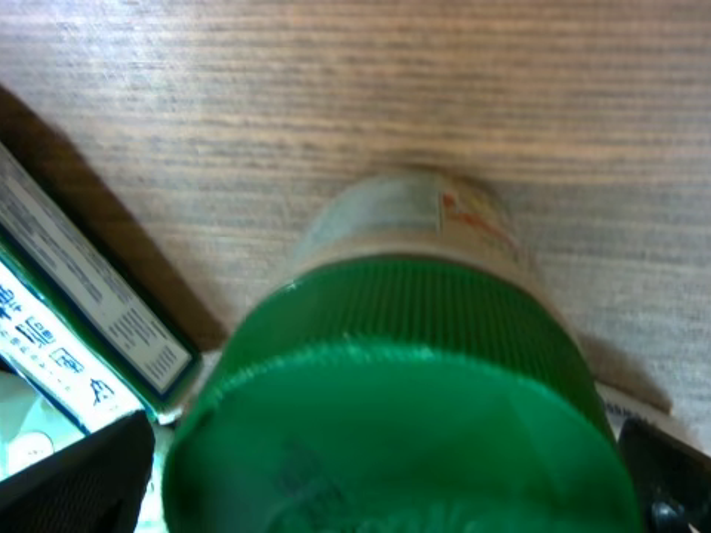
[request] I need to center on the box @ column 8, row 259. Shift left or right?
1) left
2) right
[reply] 1
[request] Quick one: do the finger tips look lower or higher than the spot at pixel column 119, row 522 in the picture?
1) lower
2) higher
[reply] 2
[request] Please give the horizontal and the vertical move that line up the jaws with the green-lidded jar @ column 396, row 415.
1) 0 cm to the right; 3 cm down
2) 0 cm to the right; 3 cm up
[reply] 2
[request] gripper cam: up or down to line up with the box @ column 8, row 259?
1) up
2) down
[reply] 1
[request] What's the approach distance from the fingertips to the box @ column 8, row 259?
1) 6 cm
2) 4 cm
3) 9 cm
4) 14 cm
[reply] 2
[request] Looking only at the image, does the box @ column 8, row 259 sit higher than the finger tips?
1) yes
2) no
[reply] 1
